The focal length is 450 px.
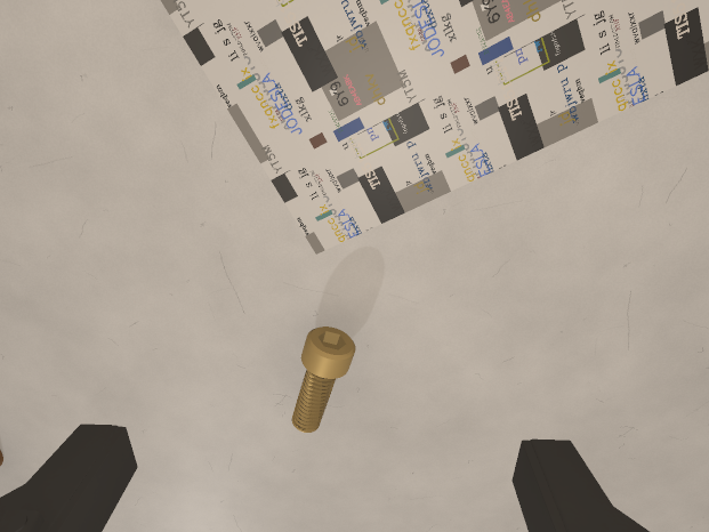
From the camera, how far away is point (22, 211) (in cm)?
20.7

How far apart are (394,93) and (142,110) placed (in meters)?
0.10

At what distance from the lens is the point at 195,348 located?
0.24 m

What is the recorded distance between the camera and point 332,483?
0.932 ft

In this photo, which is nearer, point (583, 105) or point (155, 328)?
point (583, 105)

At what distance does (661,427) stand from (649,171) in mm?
154

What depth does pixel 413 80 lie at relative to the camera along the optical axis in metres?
0.18

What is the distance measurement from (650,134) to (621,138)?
0.43 inches

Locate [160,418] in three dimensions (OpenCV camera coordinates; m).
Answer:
(-0.114, 0.090, 0.264)

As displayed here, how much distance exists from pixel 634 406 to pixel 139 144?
28.3 centimetres

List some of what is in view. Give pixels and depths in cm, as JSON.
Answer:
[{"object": "bolt", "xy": [321, 373], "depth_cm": 21.3}]

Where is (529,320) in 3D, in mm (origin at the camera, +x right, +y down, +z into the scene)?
(87, 27, 224)

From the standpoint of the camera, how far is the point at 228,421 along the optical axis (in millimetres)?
263

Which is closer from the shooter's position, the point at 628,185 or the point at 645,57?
the point at 645,57

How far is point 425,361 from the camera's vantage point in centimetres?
23.8

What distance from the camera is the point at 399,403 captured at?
252 millimetres

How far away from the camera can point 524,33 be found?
6.60 inches

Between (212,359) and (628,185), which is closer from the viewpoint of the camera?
(628,185)
